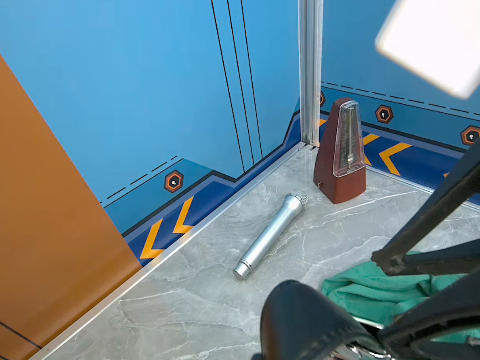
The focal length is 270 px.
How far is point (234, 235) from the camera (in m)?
0.596
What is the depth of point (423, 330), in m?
0.111
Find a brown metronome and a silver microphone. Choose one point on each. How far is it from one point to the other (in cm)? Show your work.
Brown metronome: at (340, 164), depth ≈ 59.4 cm
Silver microphone: at (294, 201), depth ≈ 59.1 cm
Gap across the image ≈ 12.6 cm
Depth gap = 59.4 - 59.1 = 0.3 cm
Straight-line distance = √(gap across the image² + depth gap²) = √(12.6² + 0.3²) = 12.6 cm
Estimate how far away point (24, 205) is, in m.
0.384
